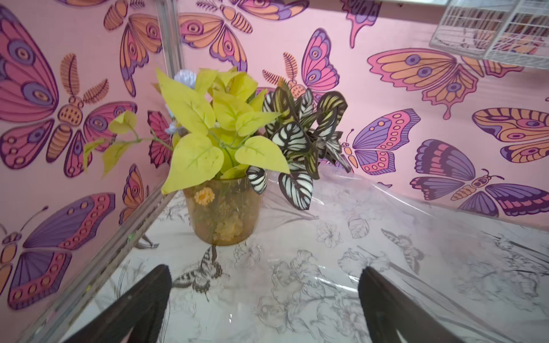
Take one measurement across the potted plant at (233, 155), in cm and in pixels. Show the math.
Real span ≈ 19.6 cm
Endpoints: (171, 158), (341, 151)
Apparent span = √((341 - 171)² + (158 - 151)²) = 170 px
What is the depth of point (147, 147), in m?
0.47
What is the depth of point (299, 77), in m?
0.46
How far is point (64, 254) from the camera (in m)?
0.32
